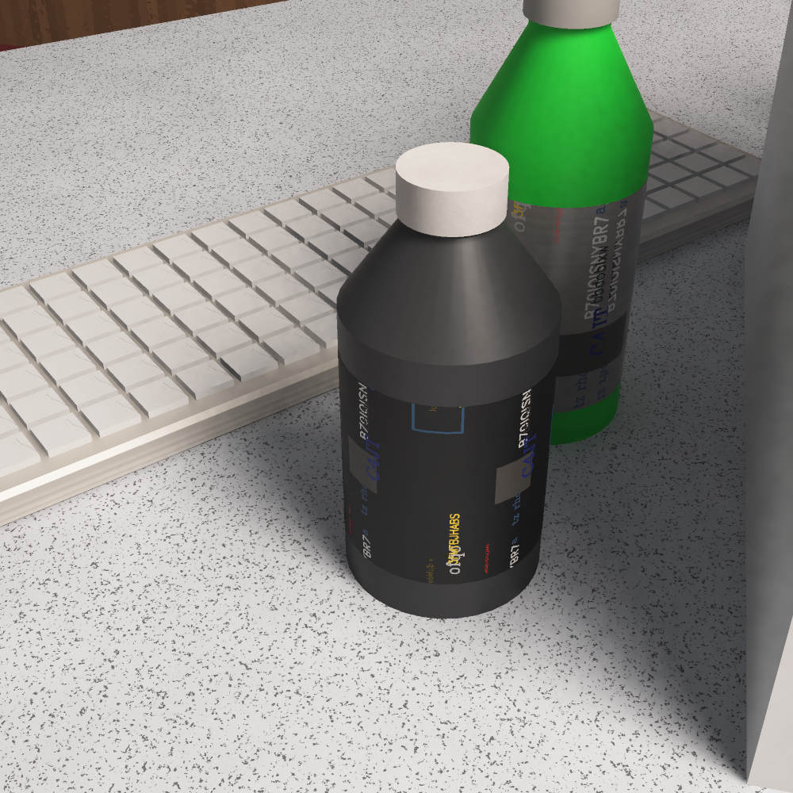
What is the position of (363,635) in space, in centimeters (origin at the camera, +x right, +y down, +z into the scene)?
(-1.0, 7.3, 36.7)

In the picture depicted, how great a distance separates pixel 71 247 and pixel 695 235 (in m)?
0.292

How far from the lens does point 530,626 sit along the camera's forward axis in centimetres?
37.0

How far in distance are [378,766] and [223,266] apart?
25.3cm

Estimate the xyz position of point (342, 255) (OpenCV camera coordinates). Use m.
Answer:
(-0.023, -0.061, 0.521)

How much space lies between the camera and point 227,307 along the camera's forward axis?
1.600 feet

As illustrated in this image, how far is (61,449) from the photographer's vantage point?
0.416m

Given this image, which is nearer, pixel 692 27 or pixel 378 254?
pixel 378 254

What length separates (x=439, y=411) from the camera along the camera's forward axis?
0.325m

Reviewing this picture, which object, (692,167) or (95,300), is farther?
(692,167)

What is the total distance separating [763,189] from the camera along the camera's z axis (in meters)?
0.505

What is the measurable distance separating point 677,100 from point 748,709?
0.450 meters

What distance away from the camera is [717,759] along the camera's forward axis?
0.330 metres

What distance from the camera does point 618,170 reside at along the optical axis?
1.253 ft

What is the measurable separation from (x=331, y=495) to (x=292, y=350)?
0.229 ft

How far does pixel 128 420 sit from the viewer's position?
42.7 centimetres

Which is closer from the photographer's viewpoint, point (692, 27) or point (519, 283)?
point (519, 283)
